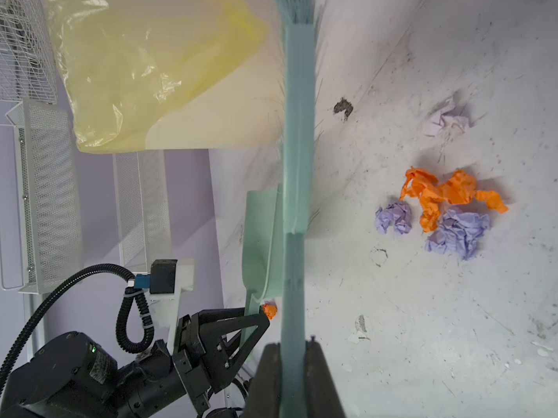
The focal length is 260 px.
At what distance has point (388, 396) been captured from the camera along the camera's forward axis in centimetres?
29.2

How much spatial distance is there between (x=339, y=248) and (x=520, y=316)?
0.184 meters

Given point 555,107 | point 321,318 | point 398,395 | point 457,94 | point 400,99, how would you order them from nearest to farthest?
point 555,107
point 457,94
point 400,99
point 398,395
point 321,318

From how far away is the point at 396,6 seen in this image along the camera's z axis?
250 millimetres

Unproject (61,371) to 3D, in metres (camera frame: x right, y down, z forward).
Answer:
(-0.186, 0.131, 0.236)

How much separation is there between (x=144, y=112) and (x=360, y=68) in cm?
24.1

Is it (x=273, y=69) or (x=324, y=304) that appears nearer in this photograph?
(x=273, y=69)

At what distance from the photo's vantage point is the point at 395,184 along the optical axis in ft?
0.875

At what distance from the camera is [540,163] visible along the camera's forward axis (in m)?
0.171

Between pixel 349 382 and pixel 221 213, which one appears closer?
pixel 349 382

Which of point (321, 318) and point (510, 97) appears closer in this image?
point (510, 97)

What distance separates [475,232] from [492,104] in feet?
0.299

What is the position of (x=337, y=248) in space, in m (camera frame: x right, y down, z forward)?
(0.077, 0.048, 0.344)

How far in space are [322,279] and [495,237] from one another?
0.218m

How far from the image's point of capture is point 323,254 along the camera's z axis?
0.369 metres

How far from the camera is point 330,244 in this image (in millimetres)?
354

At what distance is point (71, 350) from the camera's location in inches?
9.94

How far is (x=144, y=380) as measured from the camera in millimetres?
285

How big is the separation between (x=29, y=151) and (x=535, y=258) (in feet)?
2.318

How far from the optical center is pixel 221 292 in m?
0.807

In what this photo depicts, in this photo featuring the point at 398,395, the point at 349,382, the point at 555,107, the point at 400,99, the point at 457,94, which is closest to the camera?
the point at 555,107

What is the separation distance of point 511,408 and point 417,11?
0.317m

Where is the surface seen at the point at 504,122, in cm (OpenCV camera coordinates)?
(16.6, -6.0, 18.6)
